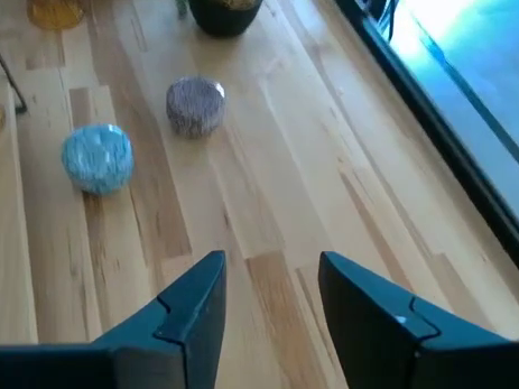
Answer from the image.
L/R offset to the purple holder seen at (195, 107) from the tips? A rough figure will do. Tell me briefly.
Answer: 0.06 metres to the left, approximately.
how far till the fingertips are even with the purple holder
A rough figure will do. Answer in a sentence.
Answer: That'd be 0.29 metres.
